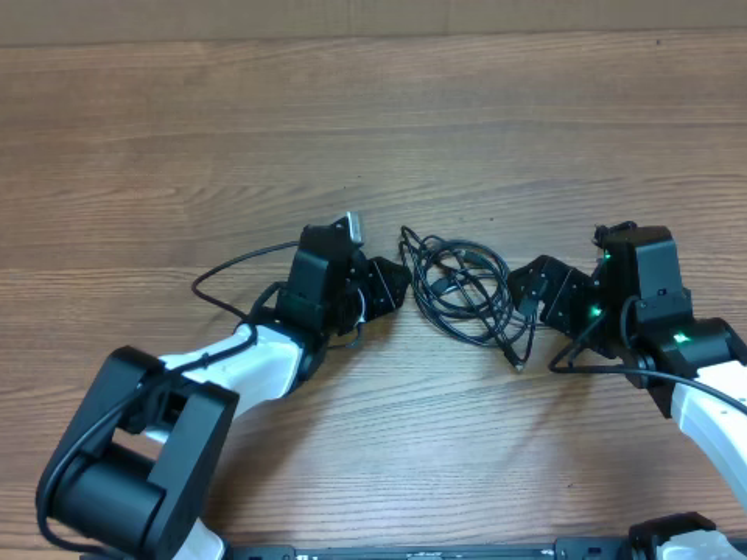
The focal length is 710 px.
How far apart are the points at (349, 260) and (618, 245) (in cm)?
25.9
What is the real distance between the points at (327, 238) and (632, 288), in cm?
29.8
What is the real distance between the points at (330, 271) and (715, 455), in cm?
37.6
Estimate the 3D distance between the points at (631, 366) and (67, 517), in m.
0.44
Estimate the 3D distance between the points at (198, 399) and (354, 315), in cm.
33.6
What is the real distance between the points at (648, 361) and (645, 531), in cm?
21.5
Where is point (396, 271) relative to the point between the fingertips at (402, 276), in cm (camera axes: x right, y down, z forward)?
-0.9, -0.6, -3.4
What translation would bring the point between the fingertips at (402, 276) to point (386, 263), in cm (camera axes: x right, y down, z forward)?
-2.0, -1.5, -5.8
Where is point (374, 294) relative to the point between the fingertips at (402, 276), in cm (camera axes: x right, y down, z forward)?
-3.5, 2.2, -9.4
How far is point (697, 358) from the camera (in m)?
0.56
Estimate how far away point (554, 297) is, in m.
0.73
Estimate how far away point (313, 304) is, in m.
0.71
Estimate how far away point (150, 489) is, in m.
0.46
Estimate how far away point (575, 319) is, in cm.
73.0
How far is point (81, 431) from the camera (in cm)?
46.3
